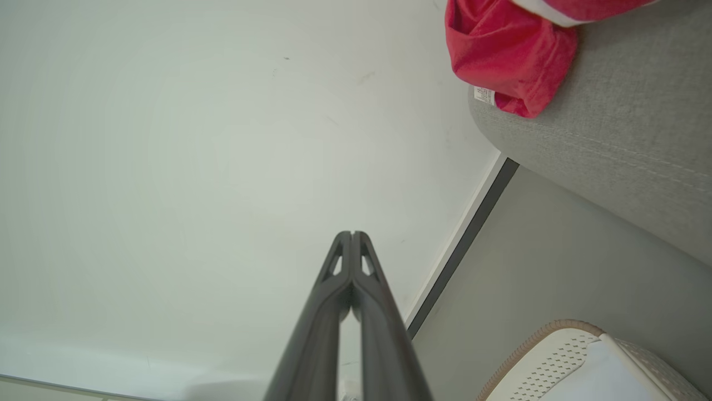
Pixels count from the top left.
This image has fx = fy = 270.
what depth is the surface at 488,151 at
The depth is 655 millimetres.
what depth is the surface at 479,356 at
The depth is 661 millimetres.
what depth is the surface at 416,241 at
The depth is 764 millimetres.
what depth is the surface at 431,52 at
The depth is 542 millimetres.
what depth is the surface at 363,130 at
The depth is 607 millimetres.
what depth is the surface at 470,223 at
The depth is 735 millimetres.
